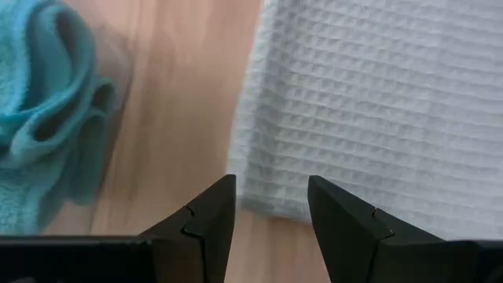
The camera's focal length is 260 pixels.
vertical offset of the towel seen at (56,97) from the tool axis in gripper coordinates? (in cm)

3.8 cm up

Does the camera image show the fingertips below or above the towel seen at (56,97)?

Below

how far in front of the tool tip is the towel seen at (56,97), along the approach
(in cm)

0.5 cm

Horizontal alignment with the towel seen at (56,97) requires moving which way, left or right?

Left

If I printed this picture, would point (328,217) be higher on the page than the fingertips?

No

